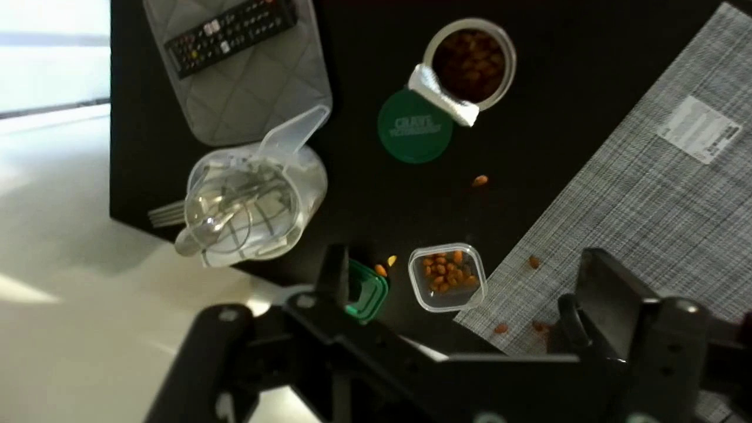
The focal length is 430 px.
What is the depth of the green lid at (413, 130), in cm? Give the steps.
Actual span ≈ 8.7 cm
Opposite edges: (381, 109), (443, 150)
Span in the image = √((443 - 381)² + (150 - 109)²) = 74 px
Depth = focal length · actual span / span in the image = 430 · 8.7 / 74 = 50.6 cm
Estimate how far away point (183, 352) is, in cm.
9.4
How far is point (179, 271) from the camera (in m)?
0.62
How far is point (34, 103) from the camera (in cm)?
77.2
